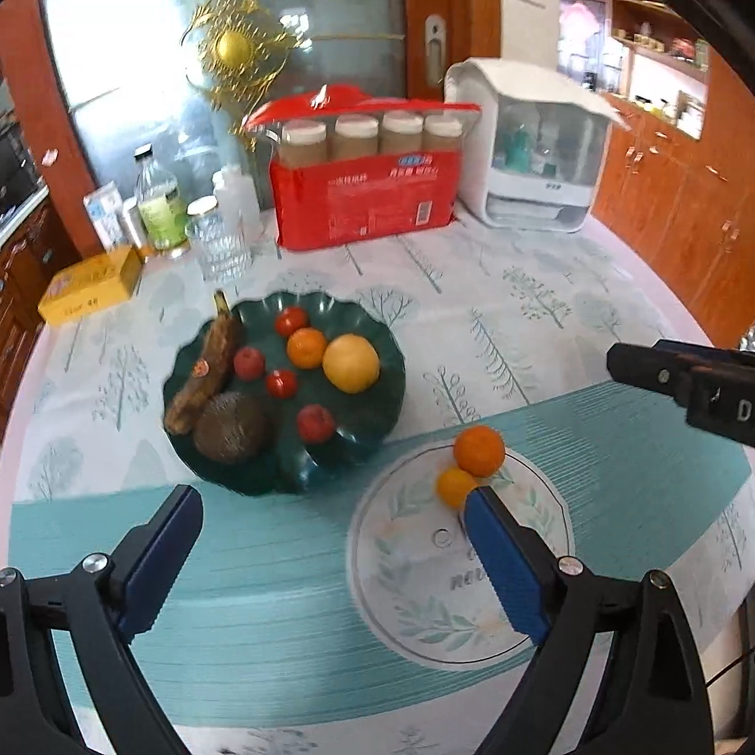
Question: How much distance separates the camera from the green plate?
Answer: 305mm

Question: narrower than 70mm, the small red tomato near (316,425)?
Answer: Yes

Question: Estimate the real-world distance between the small red tomato near (316,425) and the browned banana near (209,376).
Answer: 119mm

